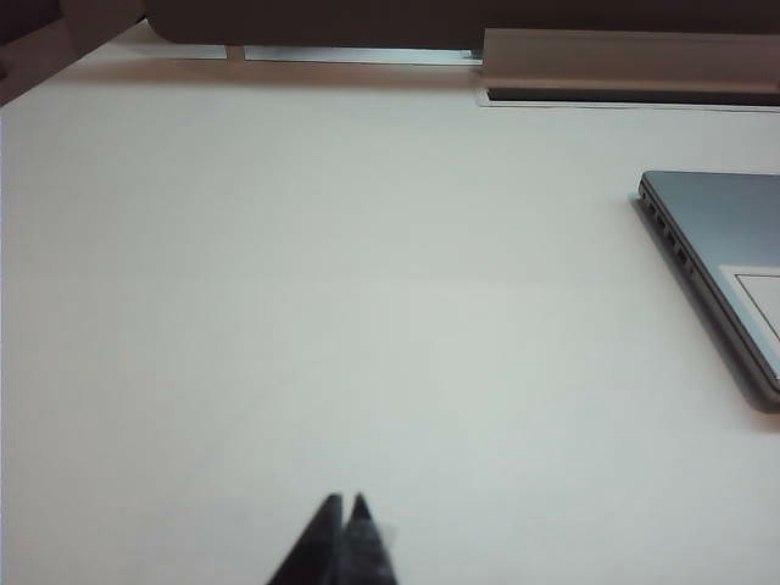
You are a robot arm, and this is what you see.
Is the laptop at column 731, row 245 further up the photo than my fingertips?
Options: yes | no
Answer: yes
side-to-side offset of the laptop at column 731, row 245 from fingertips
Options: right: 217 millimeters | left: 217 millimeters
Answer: right: 217 millimeters
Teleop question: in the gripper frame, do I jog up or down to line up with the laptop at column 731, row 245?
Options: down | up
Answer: down
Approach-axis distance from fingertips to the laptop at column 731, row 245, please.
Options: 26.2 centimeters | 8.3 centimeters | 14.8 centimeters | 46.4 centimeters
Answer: 26.2 centimeters
